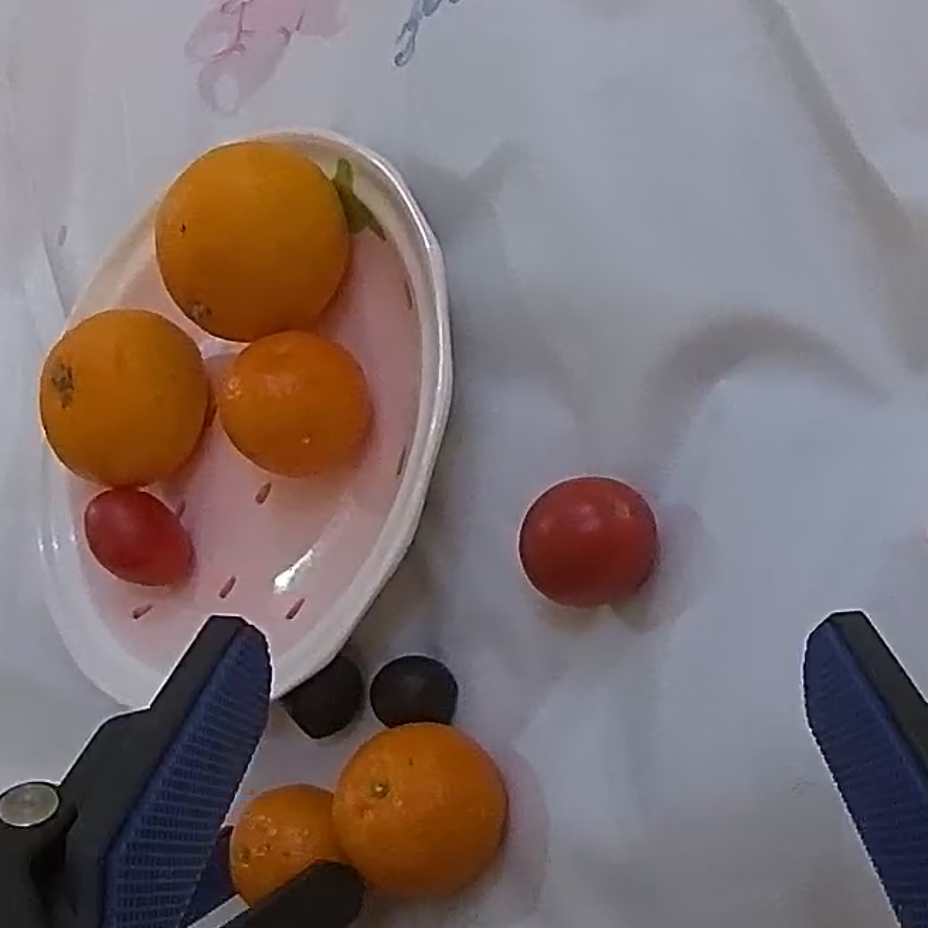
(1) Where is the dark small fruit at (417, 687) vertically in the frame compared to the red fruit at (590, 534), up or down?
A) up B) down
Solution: B
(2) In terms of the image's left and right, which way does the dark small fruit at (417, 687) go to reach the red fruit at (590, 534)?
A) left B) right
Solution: B
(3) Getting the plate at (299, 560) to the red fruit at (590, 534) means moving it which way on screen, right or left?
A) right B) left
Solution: A
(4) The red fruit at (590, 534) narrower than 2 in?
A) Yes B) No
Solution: A
